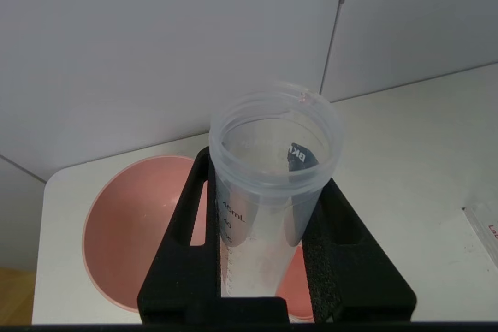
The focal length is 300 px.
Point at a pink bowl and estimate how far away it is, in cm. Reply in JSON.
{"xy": [133, 206], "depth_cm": 33.0}
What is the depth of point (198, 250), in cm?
7.6
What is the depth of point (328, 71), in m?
0.354
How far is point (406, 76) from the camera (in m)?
0.396
